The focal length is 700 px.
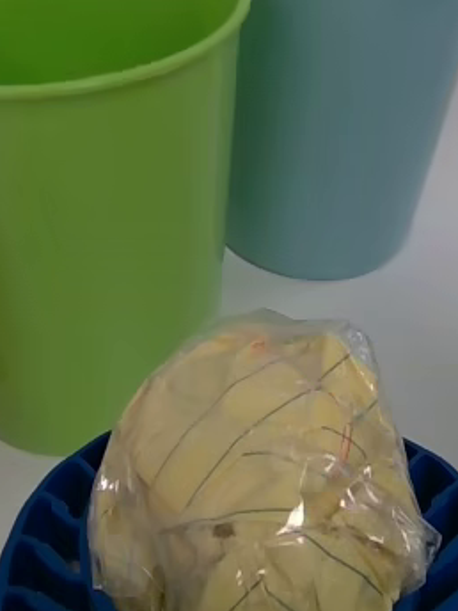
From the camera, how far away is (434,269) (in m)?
0.482

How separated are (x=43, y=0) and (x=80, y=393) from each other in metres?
0.194

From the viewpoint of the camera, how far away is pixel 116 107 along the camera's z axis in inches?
8.83

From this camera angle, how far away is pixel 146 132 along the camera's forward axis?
23.9 cm

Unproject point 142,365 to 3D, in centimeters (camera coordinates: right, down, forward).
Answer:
(-4.1, 2.7, 34.1)

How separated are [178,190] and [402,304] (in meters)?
0.233

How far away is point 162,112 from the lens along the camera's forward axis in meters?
0.237

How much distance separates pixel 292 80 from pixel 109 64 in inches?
3.87

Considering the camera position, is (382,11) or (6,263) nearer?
(6,263)

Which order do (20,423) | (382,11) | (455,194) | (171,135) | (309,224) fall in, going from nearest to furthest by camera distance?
(171,135), (382,11), (20,423), (309,224), (455,194)

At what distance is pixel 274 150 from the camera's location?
0.399 meters

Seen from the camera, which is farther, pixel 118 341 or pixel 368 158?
pixel 368 158

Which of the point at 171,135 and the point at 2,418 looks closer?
the point at 171,135

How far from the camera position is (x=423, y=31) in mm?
333

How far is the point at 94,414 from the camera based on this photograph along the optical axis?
1.161 ft

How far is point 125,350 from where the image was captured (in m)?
0.326

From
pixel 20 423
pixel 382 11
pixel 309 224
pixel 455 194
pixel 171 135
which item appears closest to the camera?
pixel 171 135

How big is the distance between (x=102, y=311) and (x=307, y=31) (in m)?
0.169

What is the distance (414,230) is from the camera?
51.0 centimetres

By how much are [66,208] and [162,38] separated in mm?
136

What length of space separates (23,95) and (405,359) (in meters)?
0.292

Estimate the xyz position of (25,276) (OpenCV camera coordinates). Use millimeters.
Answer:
(-79, -12, 278)

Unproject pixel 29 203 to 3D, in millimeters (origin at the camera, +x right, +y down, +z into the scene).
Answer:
(-71, -36, 247)
